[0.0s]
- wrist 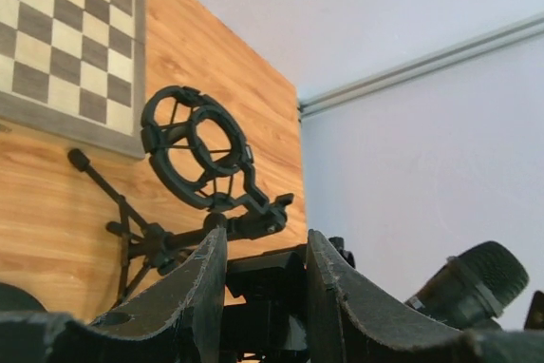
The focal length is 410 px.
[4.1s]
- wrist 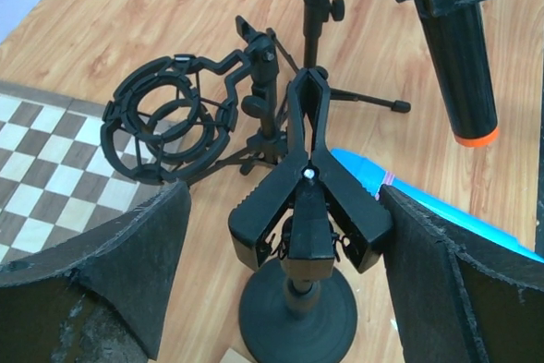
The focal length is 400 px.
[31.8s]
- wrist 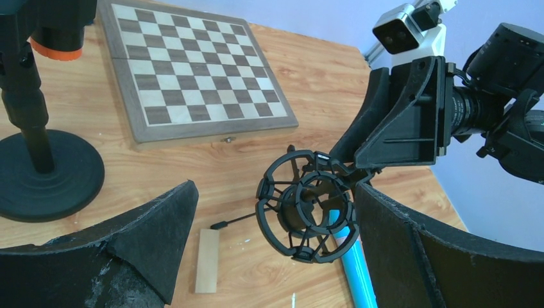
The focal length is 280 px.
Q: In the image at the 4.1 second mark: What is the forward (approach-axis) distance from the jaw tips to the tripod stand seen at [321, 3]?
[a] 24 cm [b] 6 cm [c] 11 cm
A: a
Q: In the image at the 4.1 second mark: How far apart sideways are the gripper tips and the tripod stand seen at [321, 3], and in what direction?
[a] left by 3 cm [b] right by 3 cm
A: b
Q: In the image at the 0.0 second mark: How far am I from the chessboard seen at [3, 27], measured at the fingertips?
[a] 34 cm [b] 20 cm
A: a
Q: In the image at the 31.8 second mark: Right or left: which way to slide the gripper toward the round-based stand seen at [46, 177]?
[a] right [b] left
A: b
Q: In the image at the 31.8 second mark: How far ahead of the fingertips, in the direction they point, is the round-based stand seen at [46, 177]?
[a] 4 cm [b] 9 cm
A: b
